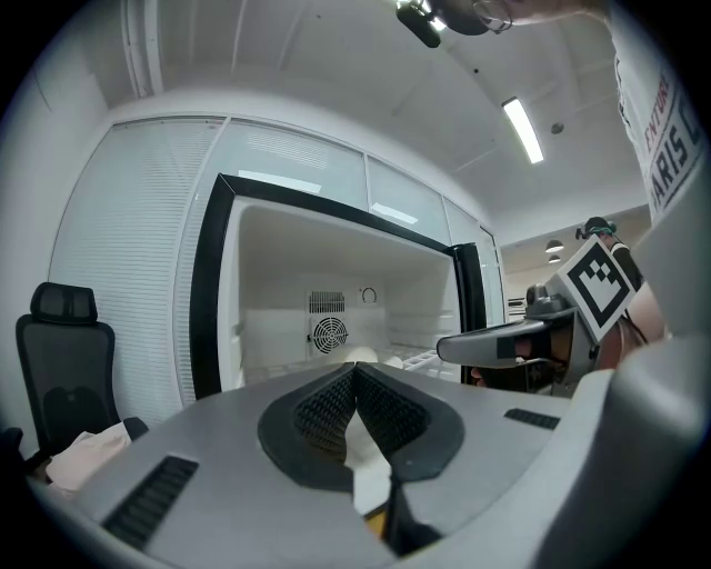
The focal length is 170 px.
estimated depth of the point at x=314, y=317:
0.340 m
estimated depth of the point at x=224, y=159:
0.665 m
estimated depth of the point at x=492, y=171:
2.187 m
